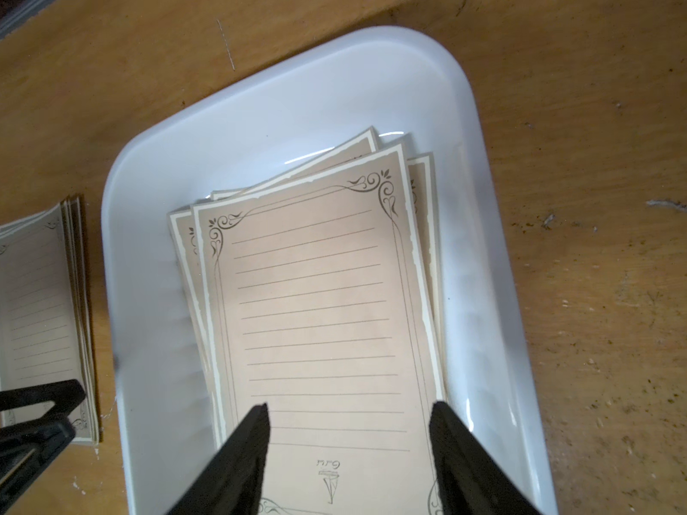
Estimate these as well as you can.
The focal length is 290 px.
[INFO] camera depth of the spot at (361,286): 20.5 cm.
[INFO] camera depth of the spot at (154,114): 28.6 cm.
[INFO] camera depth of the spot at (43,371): 34.9 cm.
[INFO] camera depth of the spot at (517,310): 11.2 cm.
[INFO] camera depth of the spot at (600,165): 16.2 cm.
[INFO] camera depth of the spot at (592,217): 16.3 cm.
